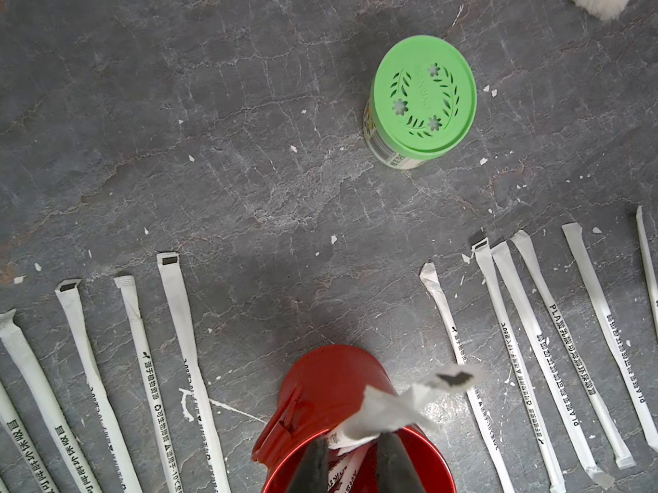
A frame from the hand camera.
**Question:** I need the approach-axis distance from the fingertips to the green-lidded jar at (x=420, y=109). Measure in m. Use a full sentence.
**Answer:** The approach-axis offset between the TCP and the green-lidded jar at (x=420, y=109) is 0.164 m.

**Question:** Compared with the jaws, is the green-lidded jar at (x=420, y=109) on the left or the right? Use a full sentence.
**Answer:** To reach the green-lidded jar at (x=420, y=109), the hand has to go right.

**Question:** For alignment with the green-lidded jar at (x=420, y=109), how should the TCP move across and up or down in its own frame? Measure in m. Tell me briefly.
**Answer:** Move 0.042 m right and 0.084 m up.

